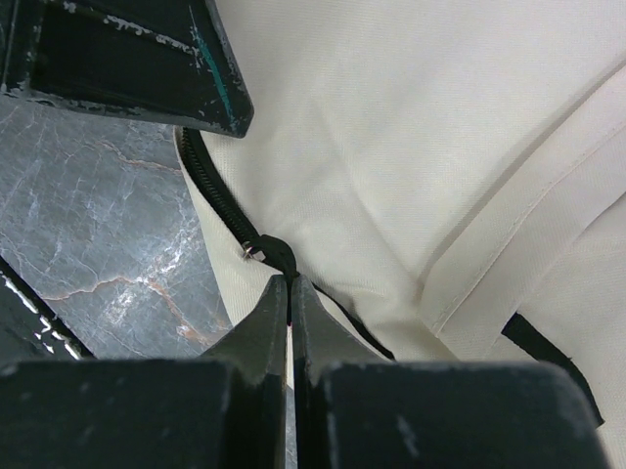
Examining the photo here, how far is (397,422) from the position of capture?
1.25 inches

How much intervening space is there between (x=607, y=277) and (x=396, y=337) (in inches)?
3.38

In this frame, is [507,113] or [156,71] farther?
[507,113]

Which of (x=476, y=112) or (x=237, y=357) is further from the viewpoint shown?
(x=476, y=112)

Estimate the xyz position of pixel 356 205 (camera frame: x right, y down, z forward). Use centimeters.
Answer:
(2.0, -1.3, 19.5)

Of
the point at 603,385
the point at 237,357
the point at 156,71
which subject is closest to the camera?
the point at 237,357

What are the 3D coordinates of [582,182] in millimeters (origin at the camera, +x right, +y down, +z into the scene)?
(110, -21, 177)

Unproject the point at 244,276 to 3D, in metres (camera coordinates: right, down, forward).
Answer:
(-0.032, 0.019, 0.192)

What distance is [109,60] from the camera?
11.4cm

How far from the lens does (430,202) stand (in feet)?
0.632

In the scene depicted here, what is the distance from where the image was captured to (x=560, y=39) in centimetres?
18.9

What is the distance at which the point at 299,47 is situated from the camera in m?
0.208

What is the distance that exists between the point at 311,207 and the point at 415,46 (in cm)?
9.0

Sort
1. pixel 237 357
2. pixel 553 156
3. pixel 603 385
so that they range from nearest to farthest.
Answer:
pixel 237 357 < pixel 603 385 < pixel 553 156

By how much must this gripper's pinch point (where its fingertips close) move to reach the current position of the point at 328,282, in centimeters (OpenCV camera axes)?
(1.5, 0.5, 4.4)

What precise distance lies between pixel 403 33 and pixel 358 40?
0.069 ft

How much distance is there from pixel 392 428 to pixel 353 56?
0.657 ft

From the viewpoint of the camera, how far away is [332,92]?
20.4 cm

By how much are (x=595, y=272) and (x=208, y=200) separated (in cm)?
16.5

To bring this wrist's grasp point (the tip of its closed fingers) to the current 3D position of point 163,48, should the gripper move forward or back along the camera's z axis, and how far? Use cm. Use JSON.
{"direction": "back", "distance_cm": 2.5}

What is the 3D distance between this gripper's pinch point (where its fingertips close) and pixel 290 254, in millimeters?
45

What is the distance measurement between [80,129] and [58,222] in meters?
0.050

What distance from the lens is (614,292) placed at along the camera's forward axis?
16.8 cm

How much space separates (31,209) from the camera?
215 mm

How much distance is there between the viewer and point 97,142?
21.6 centimetres

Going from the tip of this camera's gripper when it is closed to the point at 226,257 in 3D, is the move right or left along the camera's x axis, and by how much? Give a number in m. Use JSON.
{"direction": "left", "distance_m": 0.032}

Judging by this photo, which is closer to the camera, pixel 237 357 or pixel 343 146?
pixel 237 357
